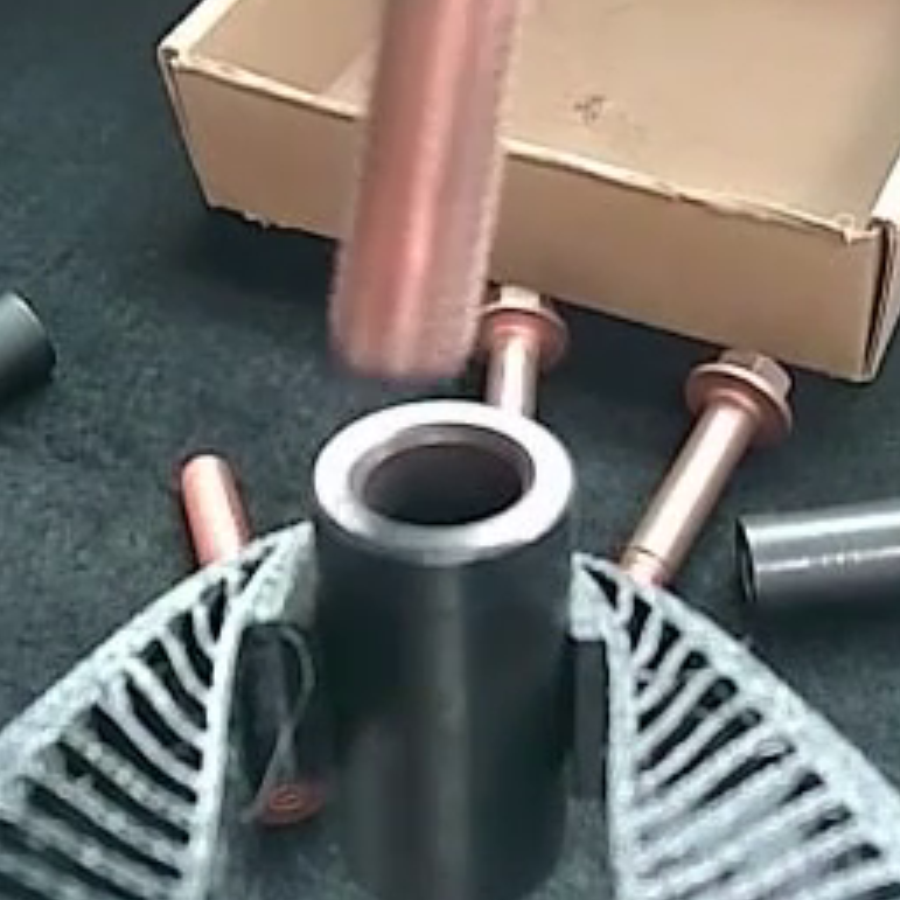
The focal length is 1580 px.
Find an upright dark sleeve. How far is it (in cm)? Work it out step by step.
Position in the image: (442, 667)
Edge pixels: (314, 649), (572, 668)
Size in pixels = sqrt((572 - 314)**2 + (668 - 649)**2) = 259 px
Physical size ~ 2.0 cm
Depth = focal length * physical size / size in pixels = 1580 * 2.0 / 259 = 12.2 cm
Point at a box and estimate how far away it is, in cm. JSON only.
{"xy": [600, 232], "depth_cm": 30.8}
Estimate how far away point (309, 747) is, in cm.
12.1
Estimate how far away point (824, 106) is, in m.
0.37
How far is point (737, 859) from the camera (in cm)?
9.4
